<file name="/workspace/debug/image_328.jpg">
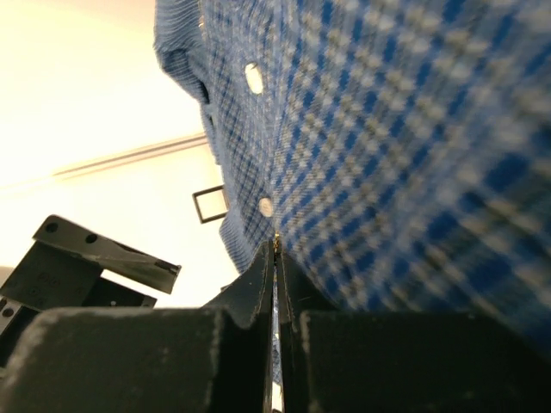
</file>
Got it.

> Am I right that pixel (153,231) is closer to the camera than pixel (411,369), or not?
nope
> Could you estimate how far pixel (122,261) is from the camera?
8.1 inches
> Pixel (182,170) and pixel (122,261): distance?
33.6 inches
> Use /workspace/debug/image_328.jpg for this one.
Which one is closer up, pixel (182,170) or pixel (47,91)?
pixel (47,91)
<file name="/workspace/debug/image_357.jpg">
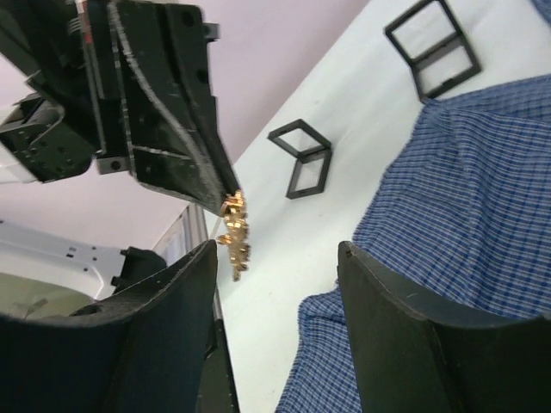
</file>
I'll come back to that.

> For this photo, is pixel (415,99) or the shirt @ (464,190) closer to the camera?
the shirt @ (464,190)
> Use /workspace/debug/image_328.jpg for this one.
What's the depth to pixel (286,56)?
4.2 inches
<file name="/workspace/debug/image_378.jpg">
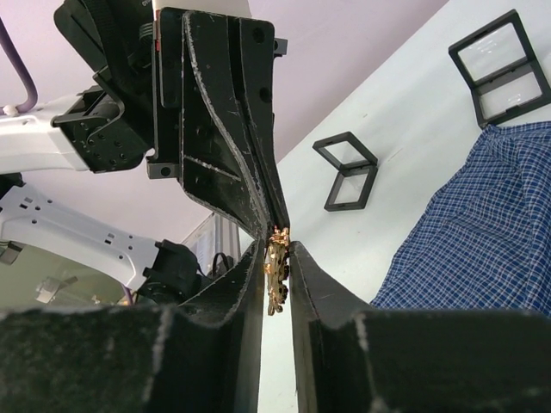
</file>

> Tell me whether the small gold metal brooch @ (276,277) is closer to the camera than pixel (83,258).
yep
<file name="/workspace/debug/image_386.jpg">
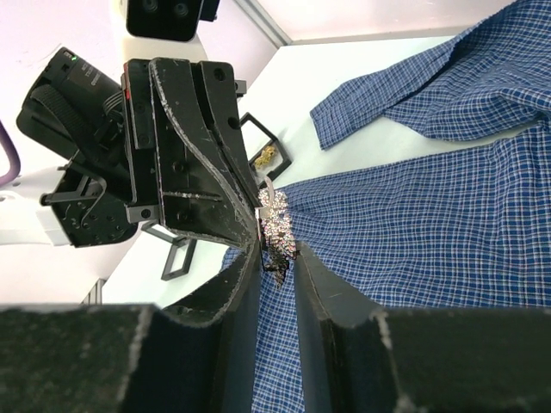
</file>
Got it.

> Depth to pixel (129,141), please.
8.1 inches
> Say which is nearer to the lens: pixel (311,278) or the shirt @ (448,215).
pixel (311,278)
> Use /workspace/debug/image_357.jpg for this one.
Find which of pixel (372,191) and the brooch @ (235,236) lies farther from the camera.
pixel (372,191)
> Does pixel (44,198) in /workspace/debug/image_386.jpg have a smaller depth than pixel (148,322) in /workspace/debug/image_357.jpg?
nope
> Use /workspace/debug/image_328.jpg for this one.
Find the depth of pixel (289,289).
3.5 inches
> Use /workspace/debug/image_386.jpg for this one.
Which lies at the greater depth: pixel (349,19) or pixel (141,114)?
pixel (349,19)
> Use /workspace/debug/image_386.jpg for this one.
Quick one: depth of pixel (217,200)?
7.0 inches
